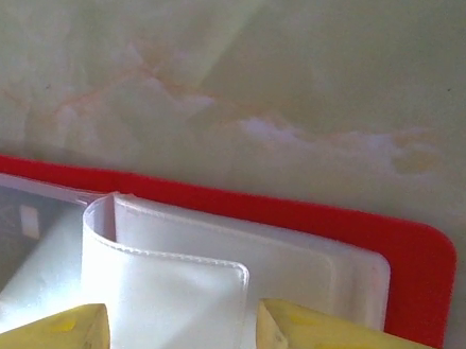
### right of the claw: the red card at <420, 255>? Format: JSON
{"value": true}

